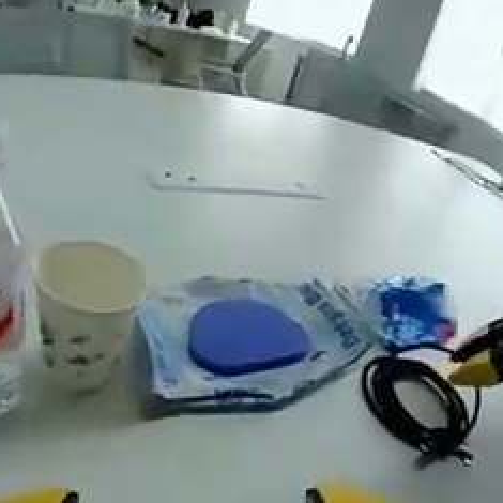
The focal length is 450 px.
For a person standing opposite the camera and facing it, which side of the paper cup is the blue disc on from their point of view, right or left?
left

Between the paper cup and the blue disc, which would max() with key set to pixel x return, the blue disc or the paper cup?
the blue disc

